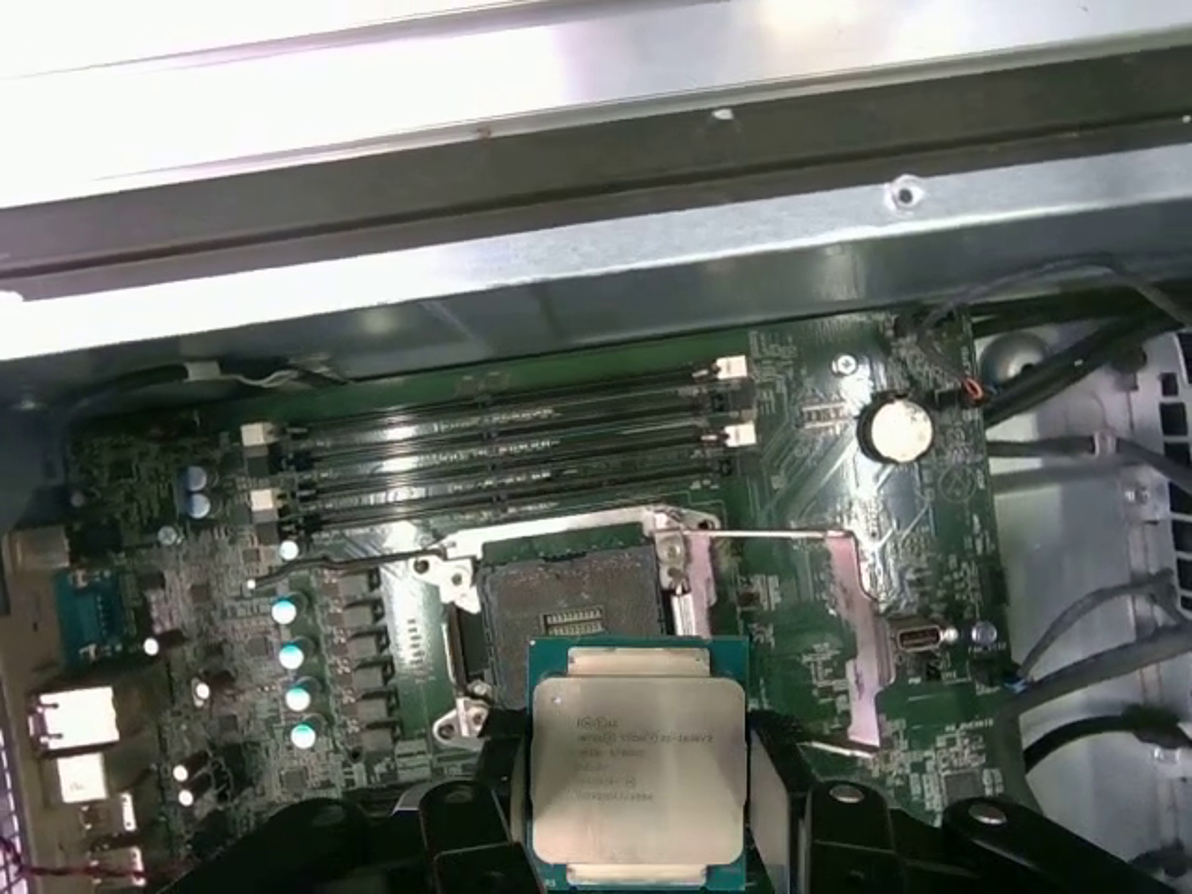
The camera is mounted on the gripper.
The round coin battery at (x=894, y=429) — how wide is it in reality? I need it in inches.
1.0 inches
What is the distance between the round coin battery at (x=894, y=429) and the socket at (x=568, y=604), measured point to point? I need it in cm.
12.1 centimetres
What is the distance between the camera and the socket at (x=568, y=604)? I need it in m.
0.244 metres
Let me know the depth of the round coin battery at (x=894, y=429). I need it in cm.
23.9 centimetres
